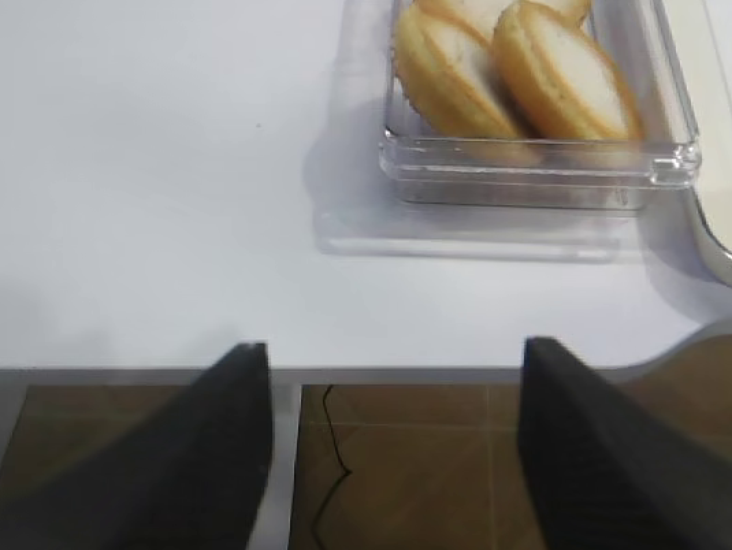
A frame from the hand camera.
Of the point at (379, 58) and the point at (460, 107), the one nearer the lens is the point at (460, 107).
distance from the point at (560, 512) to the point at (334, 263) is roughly 8.8 in
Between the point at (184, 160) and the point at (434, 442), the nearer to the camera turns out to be the point at (184, 160).
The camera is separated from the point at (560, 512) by 3.9 in.
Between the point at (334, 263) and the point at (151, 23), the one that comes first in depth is the point at (334, 263).
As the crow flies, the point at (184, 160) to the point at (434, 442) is 33.3 in.
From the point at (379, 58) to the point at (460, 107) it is 5.0 in.
